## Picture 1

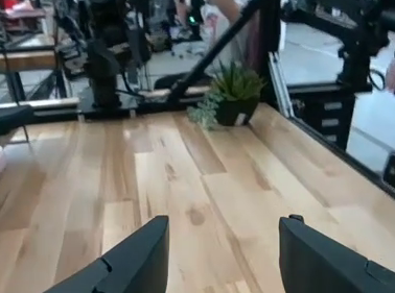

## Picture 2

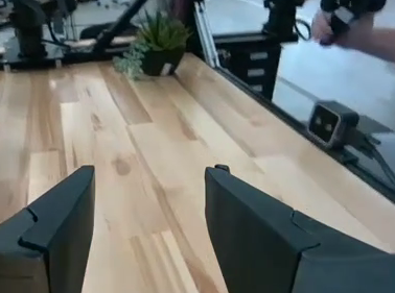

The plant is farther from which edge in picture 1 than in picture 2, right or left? left
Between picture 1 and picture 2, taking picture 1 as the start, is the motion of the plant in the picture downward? no
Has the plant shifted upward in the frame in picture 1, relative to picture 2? no
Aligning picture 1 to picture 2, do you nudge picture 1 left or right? left
